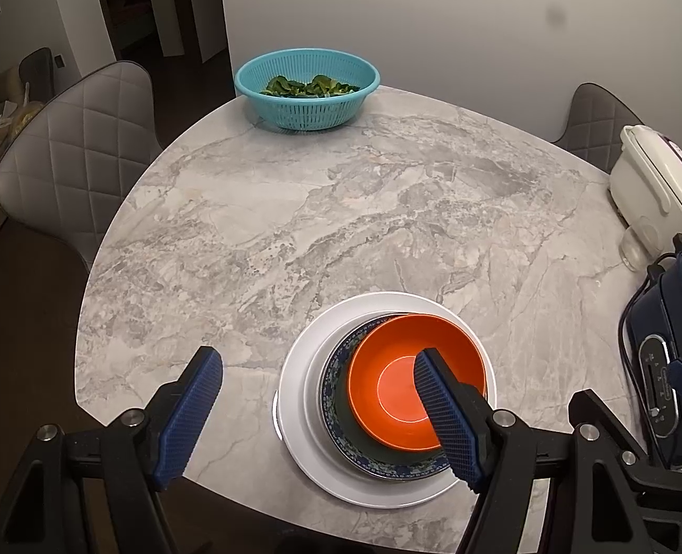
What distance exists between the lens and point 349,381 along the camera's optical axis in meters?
0.241

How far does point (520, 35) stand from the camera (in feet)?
2.294

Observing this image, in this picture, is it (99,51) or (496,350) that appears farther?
(99,51)

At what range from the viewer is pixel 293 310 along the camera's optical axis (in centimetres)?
36.2

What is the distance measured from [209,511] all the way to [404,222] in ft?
3.557

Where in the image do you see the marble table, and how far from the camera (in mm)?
(275, 226), 420 mm

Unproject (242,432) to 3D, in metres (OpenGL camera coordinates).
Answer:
(-0.096, -0.157, -0.289)

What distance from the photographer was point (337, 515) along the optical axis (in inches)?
9.97

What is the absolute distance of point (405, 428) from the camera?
24.4 cm

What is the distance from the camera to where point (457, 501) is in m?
0.260

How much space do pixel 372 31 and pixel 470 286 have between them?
3.105ft

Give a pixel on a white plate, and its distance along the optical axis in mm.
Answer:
(299,389), 295 mm

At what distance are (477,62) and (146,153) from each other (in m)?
1.048

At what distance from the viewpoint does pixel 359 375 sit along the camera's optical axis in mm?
255

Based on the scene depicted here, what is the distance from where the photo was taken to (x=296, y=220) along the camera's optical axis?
42.8cm

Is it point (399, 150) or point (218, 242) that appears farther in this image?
point (399, 150)

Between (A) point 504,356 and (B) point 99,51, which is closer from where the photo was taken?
(A) point 504,356

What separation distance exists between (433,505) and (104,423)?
0.366 m

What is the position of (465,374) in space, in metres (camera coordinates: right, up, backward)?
(0.107, -0.083, -0.255)
